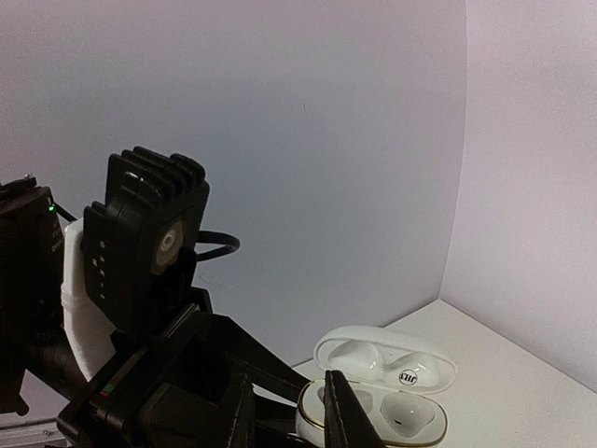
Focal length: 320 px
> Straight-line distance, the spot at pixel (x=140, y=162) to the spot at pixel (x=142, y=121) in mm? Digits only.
279
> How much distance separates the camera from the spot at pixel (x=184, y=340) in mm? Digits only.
128
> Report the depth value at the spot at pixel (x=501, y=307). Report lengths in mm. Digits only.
597
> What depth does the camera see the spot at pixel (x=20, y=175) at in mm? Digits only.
260
